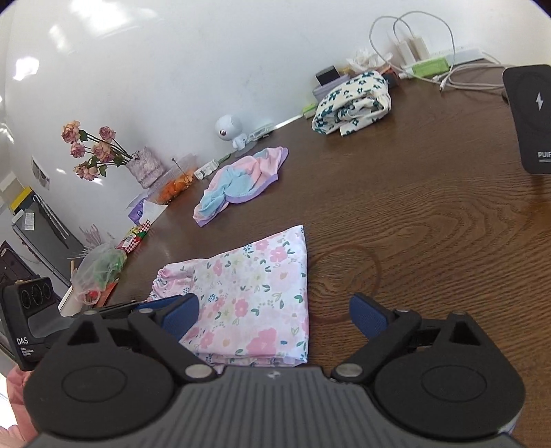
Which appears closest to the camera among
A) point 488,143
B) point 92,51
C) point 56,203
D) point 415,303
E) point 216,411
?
point 216,411

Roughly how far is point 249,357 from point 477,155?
0.288m

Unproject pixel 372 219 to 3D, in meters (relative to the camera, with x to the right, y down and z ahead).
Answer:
(0.094, -0.014, 0.237)

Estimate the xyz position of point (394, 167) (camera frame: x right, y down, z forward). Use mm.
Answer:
(139, -77, 271)

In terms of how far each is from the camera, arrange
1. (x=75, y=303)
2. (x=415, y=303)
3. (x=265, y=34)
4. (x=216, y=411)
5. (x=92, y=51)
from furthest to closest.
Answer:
(x=92, y=51) → (x=75, y=303) → (x=265, y=34) → (x=415, y=303) → (x=216, y=411)

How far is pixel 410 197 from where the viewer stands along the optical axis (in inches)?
8.81

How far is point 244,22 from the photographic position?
53.1 cm

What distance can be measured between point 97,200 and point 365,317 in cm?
205.3

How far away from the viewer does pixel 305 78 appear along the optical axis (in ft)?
2.026

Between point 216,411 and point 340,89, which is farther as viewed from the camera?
point 340,89

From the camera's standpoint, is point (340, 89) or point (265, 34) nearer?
point (340, 89)

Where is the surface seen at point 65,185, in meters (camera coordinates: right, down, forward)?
(-1.823, -0.419, 1.660)

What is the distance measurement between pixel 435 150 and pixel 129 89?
106.9 centimetres

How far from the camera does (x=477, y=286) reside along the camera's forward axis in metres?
0.127

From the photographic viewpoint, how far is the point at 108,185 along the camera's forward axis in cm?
138.2

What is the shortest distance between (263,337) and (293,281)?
5.3 cm

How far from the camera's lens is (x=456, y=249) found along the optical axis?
15.7 centimetres

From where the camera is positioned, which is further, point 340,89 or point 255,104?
point 255,104

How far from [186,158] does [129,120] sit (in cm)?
36.2

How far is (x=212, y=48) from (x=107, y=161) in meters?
0.655

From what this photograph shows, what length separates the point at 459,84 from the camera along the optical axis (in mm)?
311

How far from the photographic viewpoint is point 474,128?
22.5 cm

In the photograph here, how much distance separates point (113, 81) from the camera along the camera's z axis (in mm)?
780
